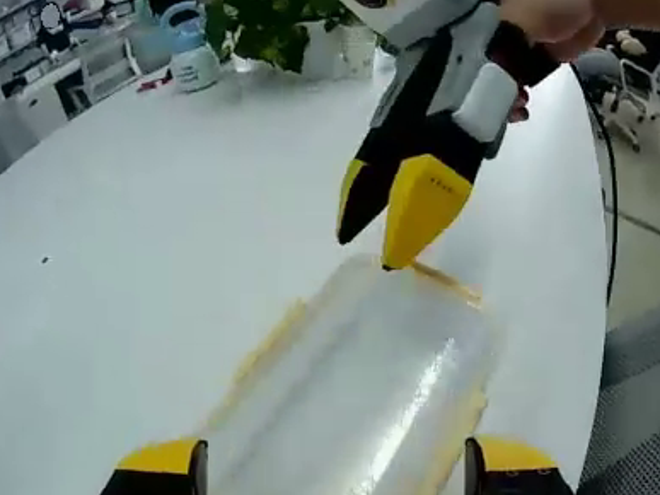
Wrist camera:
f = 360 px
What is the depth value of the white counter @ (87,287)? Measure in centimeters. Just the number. 32.5
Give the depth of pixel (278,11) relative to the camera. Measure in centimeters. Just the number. 53.1
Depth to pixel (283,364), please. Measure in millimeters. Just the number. 252
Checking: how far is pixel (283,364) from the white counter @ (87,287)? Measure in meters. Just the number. 0.243
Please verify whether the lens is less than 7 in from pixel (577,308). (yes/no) no
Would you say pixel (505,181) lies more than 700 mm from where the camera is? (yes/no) no
